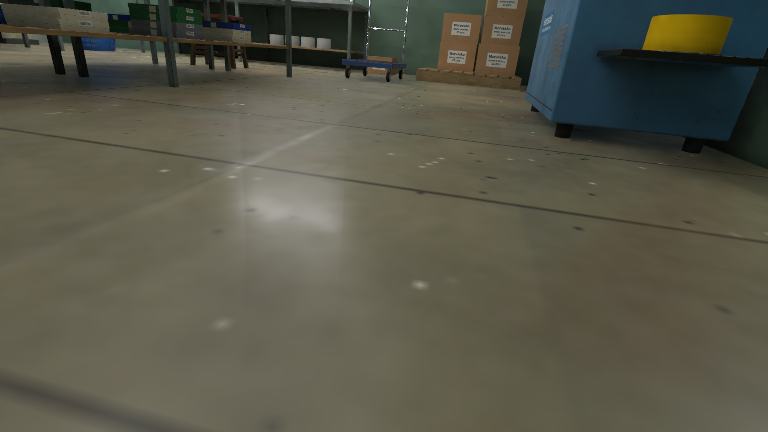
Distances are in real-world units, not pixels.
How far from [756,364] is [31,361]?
664 mm

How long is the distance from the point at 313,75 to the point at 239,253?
353.8 cm

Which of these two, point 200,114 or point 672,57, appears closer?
point 672,57

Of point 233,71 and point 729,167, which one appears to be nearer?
point 729,167

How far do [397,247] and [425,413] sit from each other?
278mm

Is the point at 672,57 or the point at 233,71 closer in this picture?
the point at 672,57

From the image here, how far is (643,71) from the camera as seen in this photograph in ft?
4.42

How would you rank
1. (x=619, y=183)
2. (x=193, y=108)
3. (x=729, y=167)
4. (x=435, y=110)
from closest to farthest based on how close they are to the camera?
(x=619, y=183) → (x=729, y=167) → (x=193, y=108) → (x=435, y=110)

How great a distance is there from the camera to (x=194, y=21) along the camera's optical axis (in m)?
2.29

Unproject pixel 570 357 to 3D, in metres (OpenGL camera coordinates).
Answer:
(0.180, -0.136, -0.374)

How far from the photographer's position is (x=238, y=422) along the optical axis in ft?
0.93

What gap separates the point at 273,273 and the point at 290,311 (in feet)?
0.26

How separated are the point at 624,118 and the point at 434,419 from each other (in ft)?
4.87

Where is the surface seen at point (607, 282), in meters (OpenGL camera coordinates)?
(0.295, -0.088, -0.512)

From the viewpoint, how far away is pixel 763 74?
1.36 meters

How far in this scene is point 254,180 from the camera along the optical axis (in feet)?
2.56

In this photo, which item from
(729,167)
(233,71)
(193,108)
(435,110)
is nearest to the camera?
(729,167)

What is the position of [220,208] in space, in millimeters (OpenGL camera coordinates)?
(-269, 12, -637)

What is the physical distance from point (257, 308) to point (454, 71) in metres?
4.38

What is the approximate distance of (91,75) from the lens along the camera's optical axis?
7.456ft

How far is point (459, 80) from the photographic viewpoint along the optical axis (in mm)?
4153

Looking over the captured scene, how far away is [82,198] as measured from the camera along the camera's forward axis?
0.63 meters

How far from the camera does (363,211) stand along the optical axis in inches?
26.49
